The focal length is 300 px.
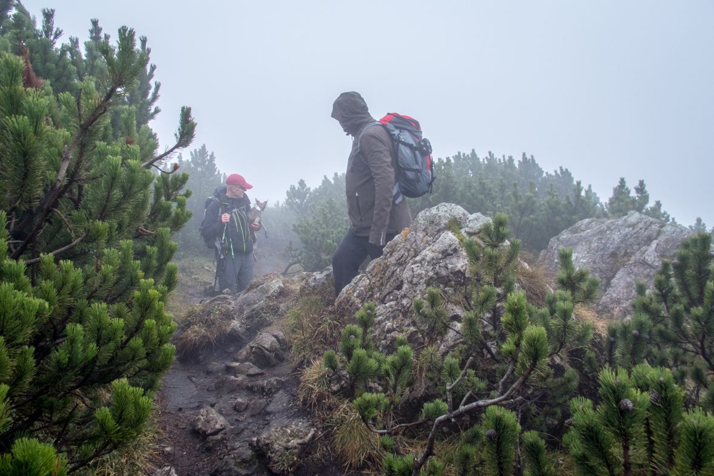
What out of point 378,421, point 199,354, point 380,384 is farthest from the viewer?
point 199,354

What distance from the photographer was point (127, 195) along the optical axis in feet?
7.41

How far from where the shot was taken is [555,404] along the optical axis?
2.44 m

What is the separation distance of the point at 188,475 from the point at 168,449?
1.30 feet

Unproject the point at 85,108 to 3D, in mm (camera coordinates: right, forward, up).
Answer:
(-1940, 2146, 925)

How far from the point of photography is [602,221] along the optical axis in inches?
288

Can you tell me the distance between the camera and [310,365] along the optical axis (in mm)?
4012

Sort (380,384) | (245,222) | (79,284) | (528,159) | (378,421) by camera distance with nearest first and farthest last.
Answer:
(79,284) < (378,421) < (380,384) < (245,222) < (528,159)

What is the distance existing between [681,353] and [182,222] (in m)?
4.77

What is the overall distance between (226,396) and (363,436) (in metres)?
1.99

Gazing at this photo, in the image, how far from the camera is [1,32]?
527cm

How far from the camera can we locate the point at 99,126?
2.16 metres

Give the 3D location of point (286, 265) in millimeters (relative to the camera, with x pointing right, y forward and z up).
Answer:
(-3257, 13828, -1253)

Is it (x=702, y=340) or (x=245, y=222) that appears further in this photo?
(x=245, y=222)

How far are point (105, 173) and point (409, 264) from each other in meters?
3.19

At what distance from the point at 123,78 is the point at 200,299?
7547 mm

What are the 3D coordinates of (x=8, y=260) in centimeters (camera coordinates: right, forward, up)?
(-168, 145, -11)

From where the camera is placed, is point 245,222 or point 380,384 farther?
point 245,222

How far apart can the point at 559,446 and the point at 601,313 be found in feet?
12.8

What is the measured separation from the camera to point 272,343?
4.54 m

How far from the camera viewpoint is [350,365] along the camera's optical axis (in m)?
2.14

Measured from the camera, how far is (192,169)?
18.7 m

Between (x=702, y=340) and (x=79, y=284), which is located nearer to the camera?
(x=79, y=284)
